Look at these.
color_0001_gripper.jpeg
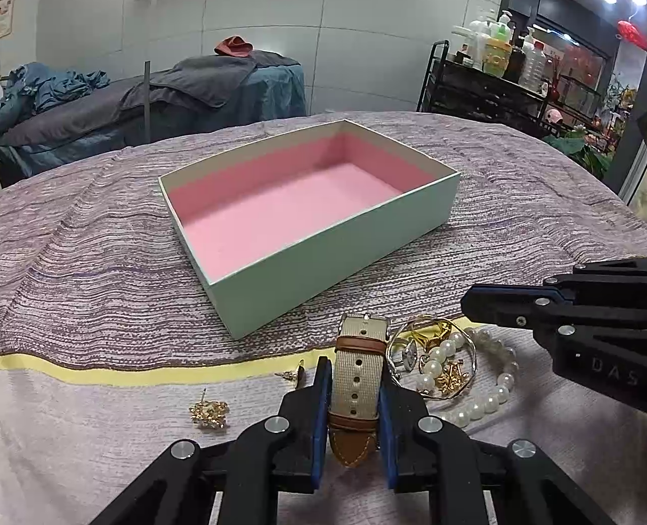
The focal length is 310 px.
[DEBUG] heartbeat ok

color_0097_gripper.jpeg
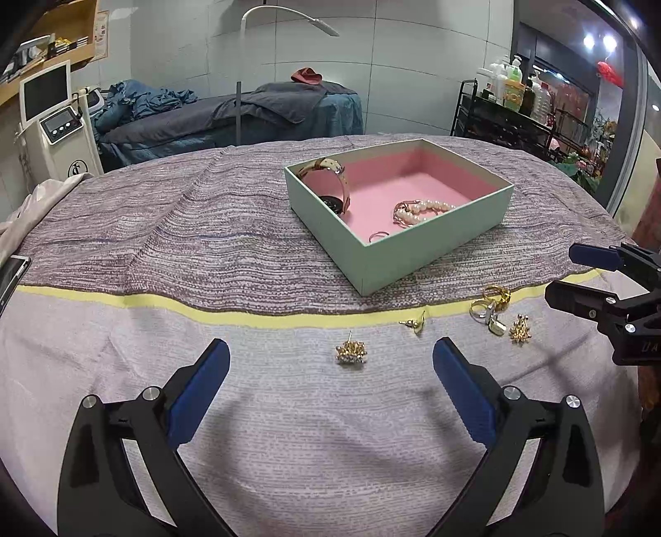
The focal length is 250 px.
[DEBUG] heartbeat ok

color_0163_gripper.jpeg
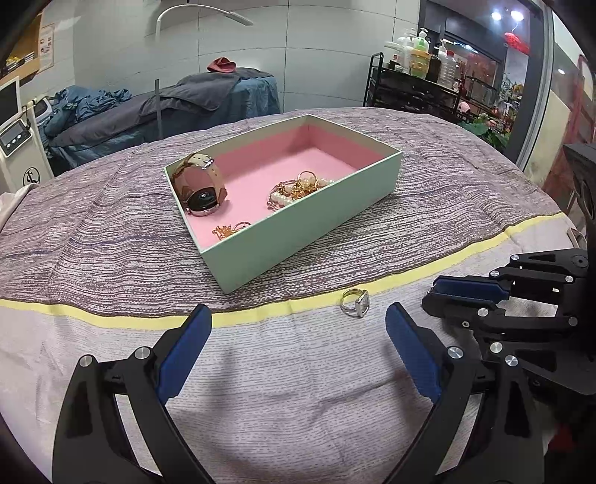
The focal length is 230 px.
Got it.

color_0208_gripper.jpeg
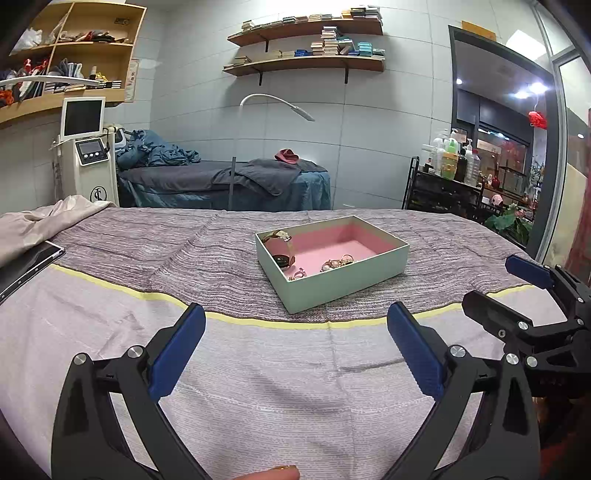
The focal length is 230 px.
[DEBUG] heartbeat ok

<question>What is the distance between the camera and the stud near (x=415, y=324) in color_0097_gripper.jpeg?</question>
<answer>Around 0.161 meters.</answer>
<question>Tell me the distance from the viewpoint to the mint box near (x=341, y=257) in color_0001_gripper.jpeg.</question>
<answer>Around 0.190 meters.</answer>
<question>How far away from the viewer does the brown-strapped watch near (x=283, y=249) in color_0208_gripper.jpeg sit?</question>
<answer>Around 0.344 meters.</answer>
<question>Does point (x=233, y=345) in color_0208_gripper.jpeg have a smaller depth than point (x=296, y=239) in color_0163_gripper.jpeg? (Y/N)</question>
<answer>N.</answer>
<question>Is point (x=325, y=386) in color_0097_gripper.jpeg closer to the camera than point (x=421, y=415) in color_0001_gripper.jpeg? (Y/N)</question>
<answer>N.</answer>
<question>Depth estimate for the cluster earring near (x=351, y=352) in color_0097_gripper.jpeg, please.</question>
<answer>Around 0.139 meters.</answer>
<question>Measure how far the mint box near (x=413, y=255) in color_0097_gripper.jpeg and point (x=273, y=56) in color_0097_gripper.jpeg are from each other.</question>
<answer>Around 1.648 meters.</answer>
